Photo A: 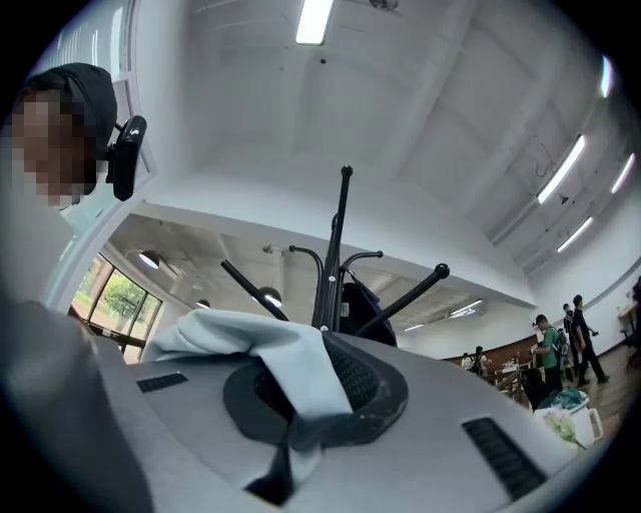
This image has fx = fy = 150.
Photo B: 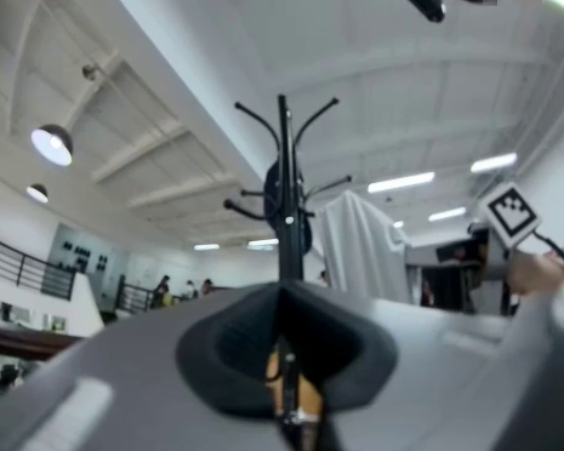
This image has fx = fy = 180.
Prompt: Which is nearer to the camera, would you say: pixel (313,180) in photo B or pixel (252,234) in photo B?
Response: pixel (313,180) in photo B

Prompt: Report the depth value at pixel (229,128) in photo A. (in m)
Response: approx. 1.50 meters

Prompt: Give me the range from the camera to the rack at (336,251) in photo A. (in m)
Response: approx. 0.30 meters

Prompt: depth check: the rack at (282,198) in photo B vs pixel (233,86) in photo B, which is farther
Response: pixel (233,86) in photo B

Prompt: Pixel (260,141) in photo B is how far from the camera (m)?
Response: approx. 1.71 meters

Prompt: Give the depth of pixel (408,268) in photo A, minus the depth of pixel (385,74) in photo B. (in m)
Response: -0.59 meters

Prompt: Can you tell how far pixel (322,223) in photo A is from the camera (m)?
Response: approx. 1.16 meters

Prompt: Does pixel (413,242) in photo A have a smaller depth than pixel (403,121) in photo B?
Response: yes

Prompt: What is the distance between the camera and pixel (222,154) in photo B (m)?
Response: approx. 1.23 meters

